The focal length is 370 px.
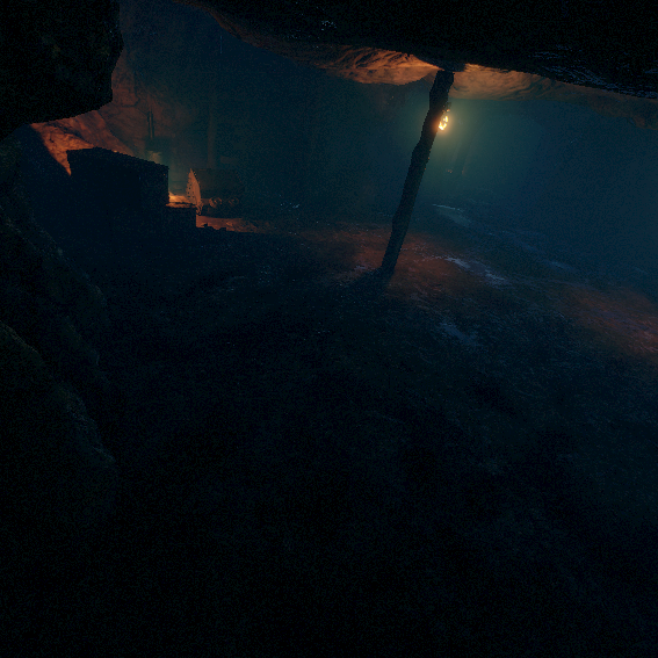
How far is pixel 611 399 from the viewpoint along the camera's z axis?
709 centimetres

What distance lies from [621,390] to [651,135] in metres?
12.6

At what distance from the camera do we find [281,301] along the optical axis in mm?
7963

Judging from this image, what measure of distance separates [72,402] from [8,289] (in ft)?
4.91

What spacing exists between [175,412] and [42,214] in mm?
7053

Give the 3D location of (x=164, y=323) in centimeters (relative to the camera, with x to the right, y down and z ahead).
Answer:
(-292, -10, 649)

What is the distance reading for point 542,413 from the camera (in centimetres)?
649

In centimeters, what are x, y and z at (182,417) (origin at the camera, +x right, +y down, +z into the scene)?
(-194, 117, 490)

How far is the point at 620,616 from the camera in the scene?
3.88 meters

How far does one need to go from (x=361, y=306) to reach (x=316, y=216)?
6.61m

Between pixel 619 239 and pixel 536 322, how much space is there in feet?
36.0

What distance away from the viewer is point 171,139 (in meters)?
13.0

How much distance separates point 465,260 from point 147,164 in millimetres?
9662

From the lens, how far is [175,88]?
39.8 feet

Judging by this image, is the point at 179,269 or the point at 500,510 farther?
the point at 179,269

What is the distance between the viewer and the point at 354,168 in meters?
15.3

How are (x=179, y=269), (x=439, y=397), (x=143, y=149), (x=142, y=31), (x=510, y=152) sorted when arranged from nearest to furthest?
(x=439, y=397), (x=179, y=269), (x=142, y=31), (x=143, y=149), (x=510, y=152)

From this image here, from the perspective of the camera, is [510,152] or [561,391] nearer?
[561,391]

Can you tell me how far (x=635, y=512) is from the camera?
16.4 feet

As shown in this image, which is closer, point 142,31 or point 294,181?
point 142,31

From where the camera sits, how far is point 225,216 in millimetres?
11676

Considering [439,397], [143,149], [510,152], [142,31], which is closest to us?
[439,397]

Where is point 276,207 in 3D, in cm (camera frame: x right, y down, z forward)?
(-189, -439, 1323)
